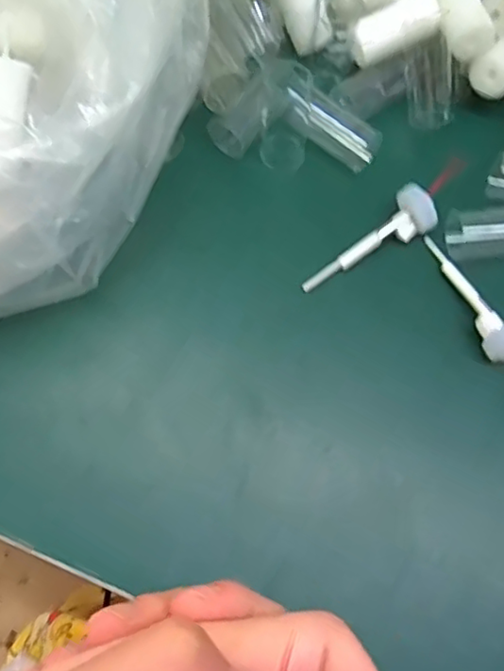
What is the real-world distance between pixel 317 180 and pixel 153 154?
8.5 cm

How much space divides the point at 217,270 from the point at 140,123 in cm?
7.1

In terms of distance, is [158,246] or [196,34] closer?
[196,34]

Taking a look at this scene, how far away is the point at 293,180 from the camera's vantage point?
29.4 centimetres

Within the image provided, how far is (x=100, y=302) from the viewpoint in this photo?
266 millimetres

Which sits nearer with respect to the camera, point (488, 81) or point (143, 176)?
point (143, 176)

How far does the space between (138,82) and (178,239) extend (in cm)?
7.2

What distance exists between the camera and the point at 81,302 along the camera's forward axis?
0.875 feet

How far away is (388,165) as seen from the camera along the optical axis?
29.5 centimetres

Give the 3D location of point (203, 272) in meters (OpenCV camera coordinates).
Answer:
(-0.022, -0.028, 0.272)

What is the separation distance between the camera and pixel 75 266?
25.6 centimetres

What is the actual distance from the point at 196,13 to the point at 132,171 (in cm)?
6.7

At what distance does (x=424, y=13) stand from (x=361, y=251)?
0.376 feet

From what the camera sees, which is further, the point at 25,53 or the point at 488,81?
the point at 488,81

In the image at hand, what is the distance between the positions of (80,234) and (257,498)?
0.128m

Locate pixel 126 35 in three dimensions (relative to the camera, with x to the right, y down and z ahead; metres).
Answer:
(-0.046, -0.109, 0.218)

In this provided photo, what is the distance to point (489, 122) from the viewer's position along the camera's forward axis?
0.984 ft

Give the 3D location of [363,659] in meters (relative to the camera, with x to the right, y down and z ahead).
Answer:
(0.028, 0.080, 0.151)

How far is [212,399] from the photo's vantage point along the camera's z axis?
258 millimetres

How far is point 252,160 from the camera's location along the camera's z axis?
296 millimetres

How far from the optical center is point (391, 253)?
0.274 m
